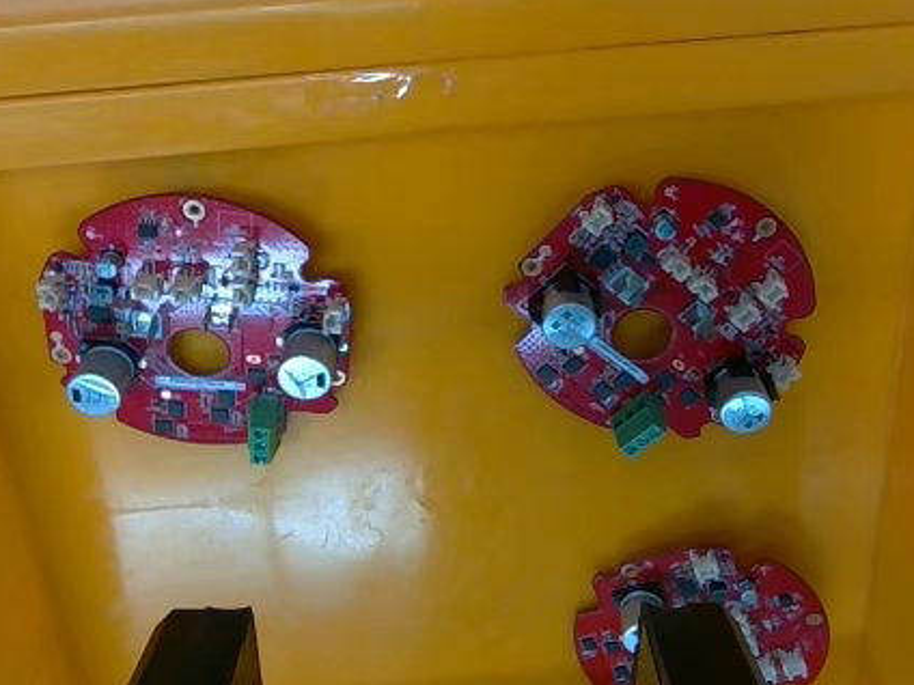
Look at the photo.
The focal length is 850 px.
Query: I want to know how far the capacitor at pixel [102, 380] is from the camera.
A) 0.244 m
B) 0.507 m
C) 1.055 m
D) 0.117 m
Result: A) 0.244 m
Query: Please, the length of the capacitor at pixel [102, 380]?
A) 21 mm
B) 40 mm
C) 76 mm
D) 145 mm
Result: A) 21 mm
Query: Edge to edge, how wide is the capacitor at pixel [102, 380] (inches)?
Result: 0.6 in.
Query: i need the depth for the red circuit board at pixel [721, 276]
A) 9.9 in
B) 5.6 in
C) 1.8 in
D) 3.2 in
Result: A) 9.9 in
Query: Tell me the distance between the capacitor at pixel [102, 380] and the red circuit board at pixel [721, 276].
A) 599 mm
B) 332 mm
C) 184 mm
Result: C) 184 mm
